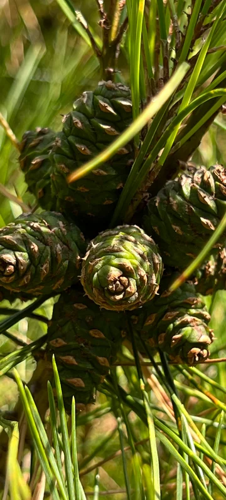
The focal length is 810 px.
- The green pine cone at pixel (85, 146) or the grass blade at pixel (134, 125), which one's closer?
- the grass blade
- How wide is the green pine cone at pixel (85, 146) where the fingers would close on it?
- 1.0 in
